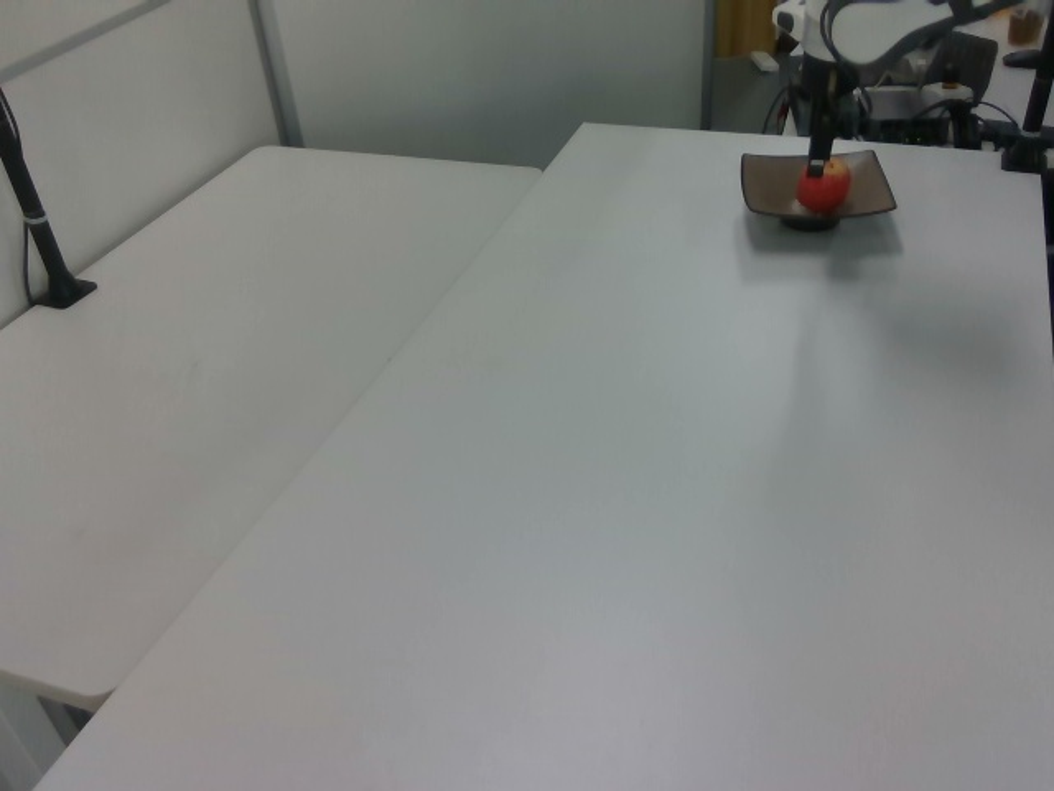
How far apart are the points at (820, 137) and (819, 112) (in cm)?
3.4
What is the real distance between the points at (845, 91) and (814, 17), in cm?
11.1
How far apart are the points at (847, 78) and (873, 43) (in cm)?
18.6
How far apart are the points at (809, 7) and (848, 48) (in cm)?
14.7
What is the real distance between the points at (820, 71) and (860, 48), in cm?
17.1
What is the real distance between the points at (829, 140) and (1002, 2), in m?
0.320
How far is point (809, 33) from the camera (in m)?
1.221
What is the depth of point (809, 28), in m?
1.217
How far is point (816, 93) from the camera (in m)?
1.274
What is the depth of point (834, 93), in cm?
126.6
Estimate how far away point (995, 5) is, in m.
0.982
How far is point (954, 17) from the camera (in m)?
1.010
